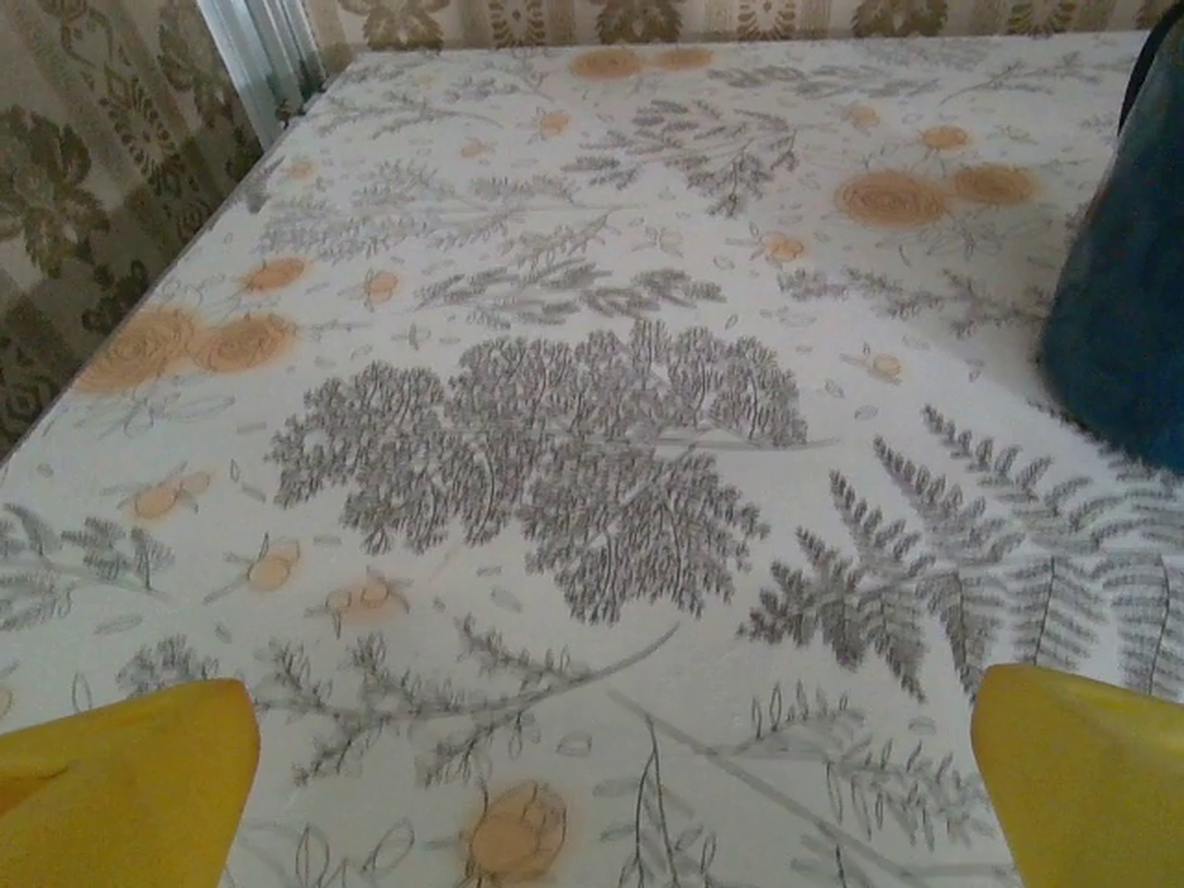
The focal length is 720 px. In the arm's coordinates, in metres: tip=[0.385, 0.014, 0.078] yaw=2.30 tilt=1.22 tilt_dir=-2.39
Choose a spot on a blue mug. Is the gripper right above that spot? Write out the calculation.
Blue mug: pixel (1112, 343)
Where the gripper would land: (633, 844)
Offset right in the picture ≈ 0.125 m
Offset up in the picture ≈ 0.101 m
Picture right, in the arm's axes = (cos(yaw), sin(yaw)) = (cos(2.30), sin(2.30)) = (-0.666, 0.746)
Picture up, in the arm's axes = (-sin(yaw), cos(yaw)) = (-0.746, -0.666)
Move = offset right × picture right + offset up × picture up = 0.125 × (-0.666, 0.746) + 0.101 × (-0.746, -0.666) = (-0.159, 0.026) m
New position = tip + move = (0.385, 0.014) + (-0.159, 0.026) = (0.226, 0.040) m
Distance to move = √((-0.159)² + 0.026²) = 0.161 m
Lined up (within 0.02 m)? 0.161 ≥ 0.02, so no
